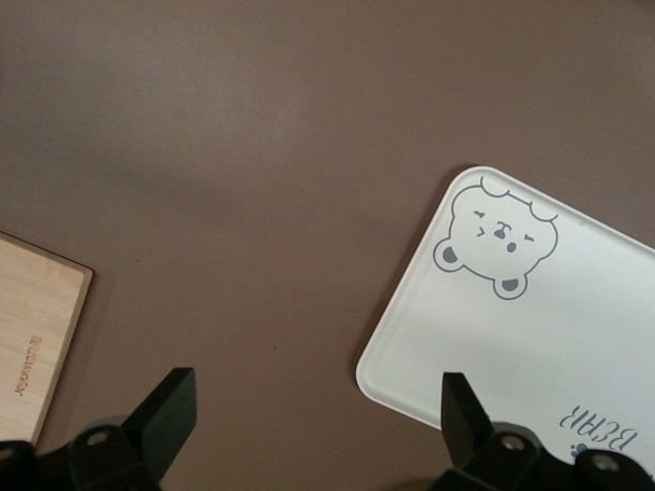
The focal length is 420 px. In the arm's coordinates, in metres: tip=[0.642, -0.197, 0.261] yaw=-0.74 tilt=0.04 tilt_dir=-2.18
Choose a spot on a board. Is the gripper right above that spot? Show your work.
Board: at (41, 286)
Where the gripper would land: (334, 264)
Error right in the picture ~ -0.296 m
Error up in the picture ~ -0.016 m
Picture right, in the arm's axes = (cos(yaw), sin(yaw)) = (cos(-0.74), sin(-0.74)) = (0.738, -0.674)
Picture up, in the arm's axes = (-sin(yaw), cos(yaw)) = (0.674, 0.738)
Move = error right * picture right + error up * picture up = -0.296 * (0.738, -0.674) + (-0.016) * (0.674, 0.738) = (-0.229, 0.188) m
Goal = tip + move = (0.642, -0.197) + (-0.229, 0.188) = (0.413, -0.009) m
Length of the move = sqrt((-0.229)**2 + 0.188**2) = 0.296 m
Lined up (within 0.02 m)? 0.296 >= 0.02, so no
